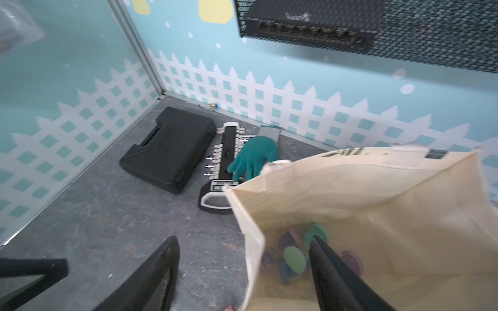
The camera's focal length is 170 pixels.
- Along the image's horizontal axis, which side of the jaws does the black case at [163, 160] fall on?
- left
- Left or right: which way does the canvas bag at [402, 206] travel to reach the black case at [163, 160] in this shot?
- left
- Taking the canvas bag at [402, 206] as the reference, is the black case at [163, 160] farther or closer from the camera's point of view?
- farther
